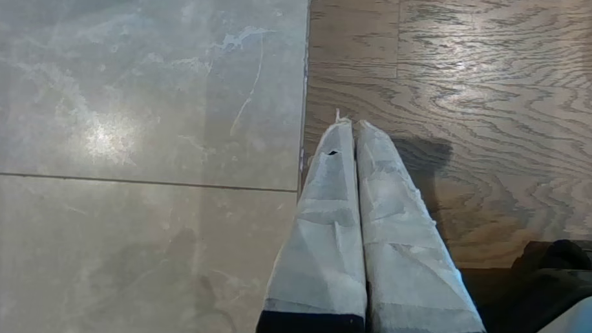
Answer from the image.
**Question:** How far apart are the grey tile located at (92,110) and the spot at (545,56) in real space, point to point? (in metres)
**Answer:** 0.664 m

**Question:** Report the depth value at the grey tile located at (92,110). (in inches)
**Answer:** 24.6 in

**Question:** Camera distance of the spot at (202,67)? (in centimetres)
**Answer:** 61.0 cm

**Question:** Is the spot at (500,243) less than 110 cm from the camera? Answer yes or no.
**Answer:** yes

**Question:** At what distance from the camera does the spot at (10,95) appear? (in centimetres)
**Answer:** 63.6 cm

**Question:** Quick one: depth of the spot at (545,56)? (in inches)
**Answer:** 22.5 in

